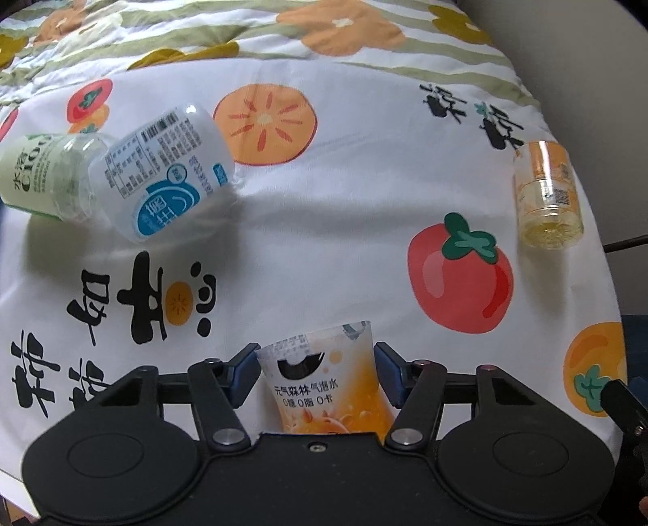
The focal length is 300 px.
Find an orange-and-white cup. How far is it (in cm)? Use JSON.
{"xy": [324, 376], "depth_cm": 12.1}
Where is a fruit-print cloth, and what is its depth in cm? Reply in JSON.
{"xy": [344, 243], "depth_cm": 19.3}
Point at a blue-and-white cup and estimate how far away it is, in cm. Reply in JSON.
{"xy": [162, 174], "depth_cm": 13.2}
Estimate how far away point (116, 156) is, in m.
0.123
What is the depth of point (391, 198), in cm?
20.3
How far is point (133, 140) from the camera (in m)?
0.126
